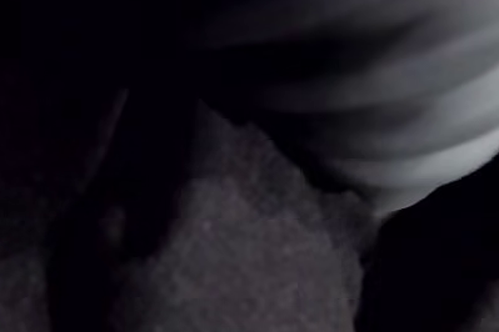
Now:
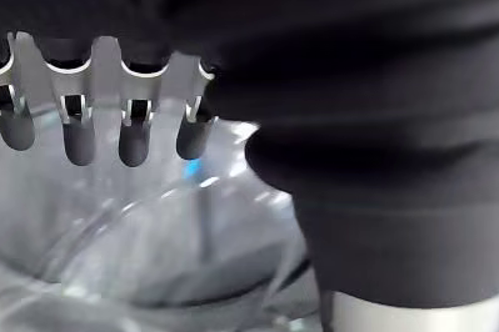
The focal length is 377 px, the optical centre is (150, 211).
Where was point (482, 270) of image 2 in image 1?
moved
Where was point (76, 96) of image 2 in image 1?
moved
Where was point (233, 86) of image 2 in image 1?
on the gripper
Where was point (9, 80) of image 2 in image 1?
moved
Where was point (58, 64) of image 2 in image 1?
moved
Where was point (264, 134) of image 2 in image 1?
on the gripper
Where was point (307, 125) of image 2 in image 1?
on the gripper
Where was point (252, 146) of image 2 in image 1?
on the gripper
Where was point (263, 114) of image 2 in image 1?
on the gripper
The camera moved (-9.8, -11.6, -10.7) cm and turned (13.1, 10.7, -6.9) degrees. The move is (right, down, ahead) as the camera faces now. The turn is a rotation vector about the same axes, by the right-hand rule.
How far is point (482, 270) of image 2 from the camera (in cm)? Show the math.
In image 1: it moved, so can't triangulate
Estimated depth: about 6.3 cm
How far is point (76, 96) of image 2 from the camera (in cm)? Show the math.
In image 1: it moved, so can't triangulate
Estimated depth: about 14.8 cm
